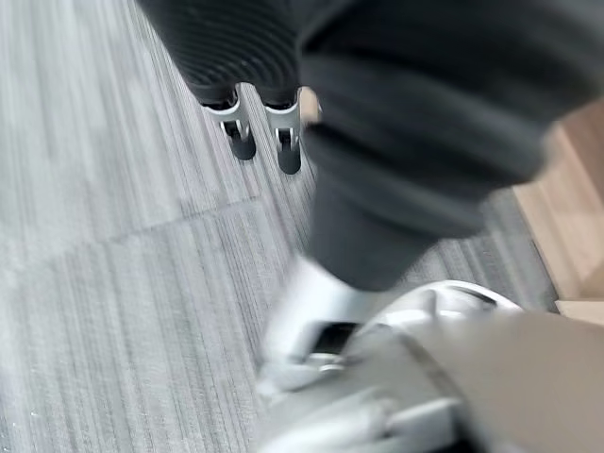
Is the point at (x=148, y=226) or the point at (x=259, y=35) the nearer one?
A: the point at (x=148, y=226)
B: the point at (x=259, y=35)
B
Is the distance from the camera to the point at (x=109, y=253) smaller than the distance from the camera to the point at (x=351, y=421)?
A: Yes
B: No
B
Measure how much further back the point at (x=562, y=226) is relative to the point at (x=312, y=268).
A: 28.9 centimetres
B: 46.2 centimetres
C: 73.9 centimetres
B
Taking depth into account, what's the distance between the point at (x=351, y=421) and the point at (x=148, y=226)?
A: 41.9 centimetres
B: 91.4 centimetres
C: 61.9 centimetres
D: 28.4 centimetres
C
